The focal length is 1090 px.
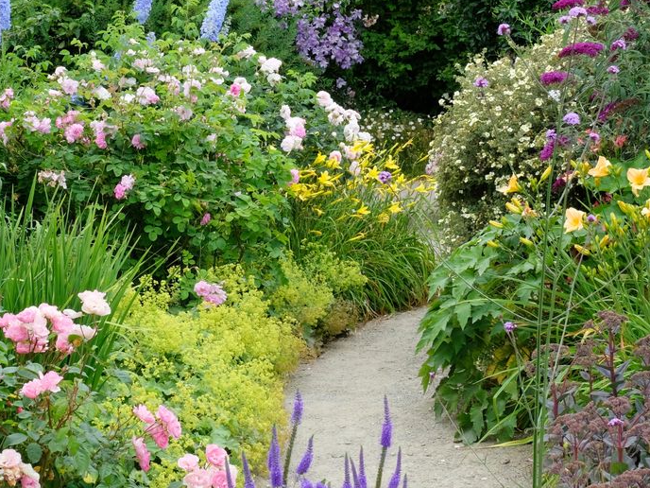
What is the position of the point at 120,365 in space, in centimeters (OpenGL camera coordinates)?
(-84, -50, -445)

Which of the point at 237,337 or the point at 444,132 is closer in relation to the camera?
the point at 237,337

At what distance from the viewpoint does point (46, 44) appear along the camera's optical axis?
9141 millimetres

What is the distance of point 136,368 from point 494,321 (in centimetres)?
150

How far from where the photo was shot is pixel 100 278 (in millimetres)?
4127

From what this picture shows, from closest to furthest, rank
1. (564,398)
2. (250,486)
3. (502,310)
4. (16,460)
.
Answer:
(250,486)
(16,460)
(564,398)
(502,310)

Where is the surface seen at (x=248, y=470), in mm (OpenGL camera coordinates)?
(-145, -425, -2042)

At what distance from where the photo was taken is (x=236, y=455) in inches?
156

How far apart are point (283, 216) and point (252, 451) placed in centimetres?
240

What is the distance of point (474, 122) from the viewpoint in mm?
6457

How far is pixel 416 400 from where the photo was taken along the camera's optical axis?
5181mm

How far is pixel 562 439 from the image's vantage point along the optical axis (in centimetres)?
323

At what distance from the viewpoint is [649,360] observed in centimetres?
327

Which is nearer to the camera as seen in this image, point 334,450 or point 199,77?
point 334,450

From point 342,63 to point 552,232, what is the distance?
7754 mm

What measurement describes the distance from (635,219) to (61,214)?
3.02 m

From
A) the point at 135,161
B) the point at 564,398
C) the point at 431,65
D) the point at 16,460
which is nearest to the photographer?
the point at 16,460

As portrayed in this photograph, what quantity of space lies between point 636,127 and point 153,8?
528 cm

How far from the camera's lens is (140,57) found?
6214 millimetres

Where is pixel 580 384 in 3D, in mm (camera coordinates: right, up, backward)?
(856, -470, -3644)

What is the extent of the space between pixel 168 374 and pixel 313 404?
93 cm

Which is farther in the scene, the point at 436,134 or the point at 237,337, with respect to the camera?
the point at 436,134

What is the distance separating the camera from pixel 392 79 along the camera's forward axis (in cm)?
1296
